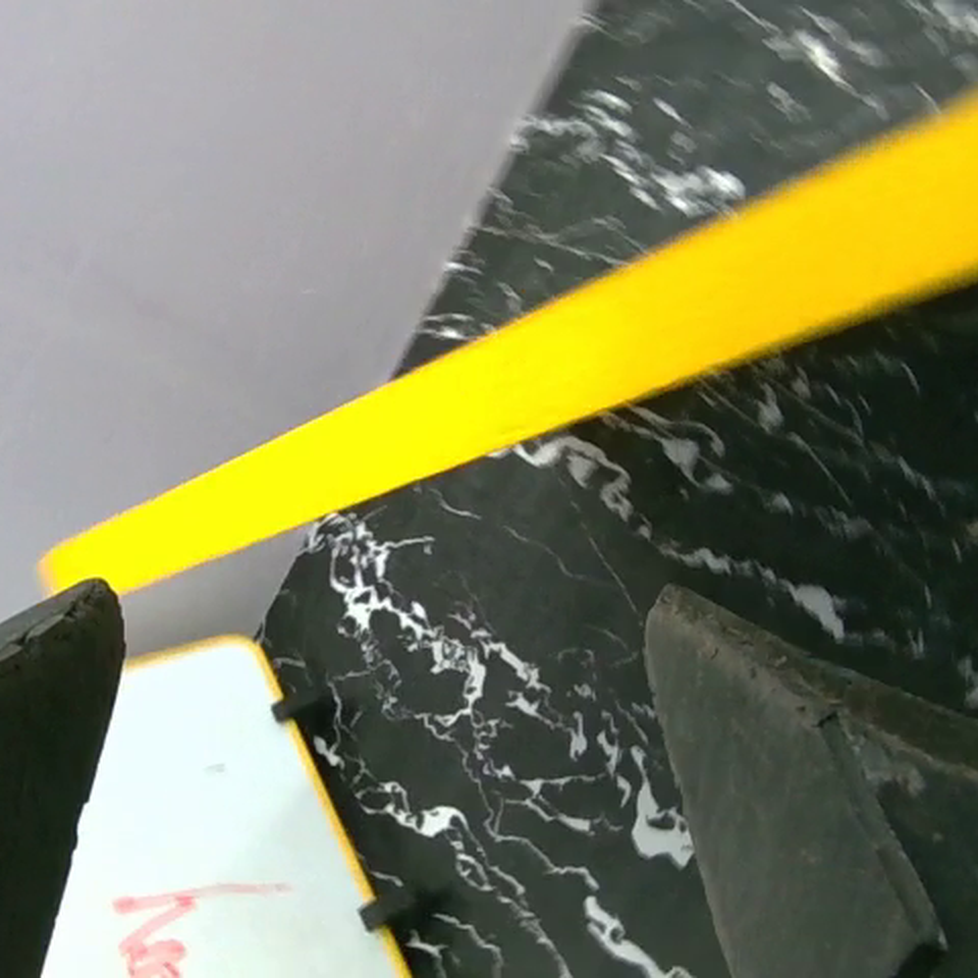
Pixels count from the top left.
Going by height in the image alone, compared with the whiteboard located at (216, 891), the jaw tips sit higher.
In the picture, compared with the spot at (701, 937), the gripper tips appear higher.
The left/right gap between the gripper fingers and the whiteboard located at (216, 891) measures 3.8 inches to the left.
